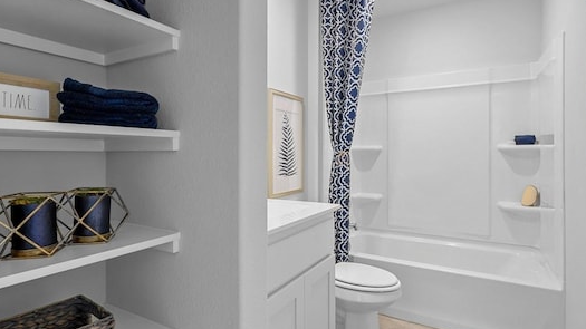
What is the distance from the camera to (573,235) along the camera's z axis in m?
1.82

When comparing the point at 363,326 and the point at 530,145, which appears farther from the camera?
the point at 530,145

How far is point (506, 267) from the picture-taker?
2751 mm

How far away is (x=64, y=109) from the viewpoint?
835 millimetres

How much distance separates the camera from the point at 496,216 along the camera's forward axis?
2.86 m

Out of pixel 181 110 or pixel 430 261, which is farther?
pixel 430 261

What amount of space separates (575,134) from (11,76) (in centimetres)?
233

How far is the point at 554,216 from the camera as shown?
7.34 ft

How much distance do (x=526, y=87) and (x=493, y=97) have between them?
0.78 ft

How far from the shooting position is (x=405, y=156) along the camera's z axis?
319 cm

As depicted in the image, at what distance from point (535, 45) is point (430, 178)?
4.52ft

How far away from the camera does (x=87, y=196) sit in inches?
34.2

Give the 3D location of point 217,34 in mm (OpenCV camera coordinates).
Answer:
(-214, -367, 919)

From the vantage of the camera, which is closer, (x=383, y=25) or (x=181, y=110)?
(x=181, y=110)

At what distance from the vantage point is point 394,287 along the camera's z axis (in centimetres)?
208

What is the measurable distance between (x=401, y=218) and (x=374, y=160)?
610 mm

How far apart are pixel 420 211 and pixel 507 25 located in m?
1.77

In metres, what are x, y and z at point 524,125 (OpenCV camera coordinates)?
(1.90, -0.32, 2.75)

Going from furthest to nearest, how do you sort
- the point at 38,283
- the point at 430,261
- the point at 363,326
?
the point at 430,261 > the point at 363,326 > the point at 38,283

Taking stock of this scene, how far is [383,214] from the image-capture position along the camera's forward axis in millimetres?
3302

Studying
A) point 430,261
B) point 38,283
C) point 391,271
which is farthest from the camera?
point 430,261

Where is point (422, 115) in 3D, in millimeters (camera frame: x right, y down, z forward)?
(1204, -460, 3100)

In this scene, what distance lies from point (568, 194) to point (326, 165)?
1708 millimetres
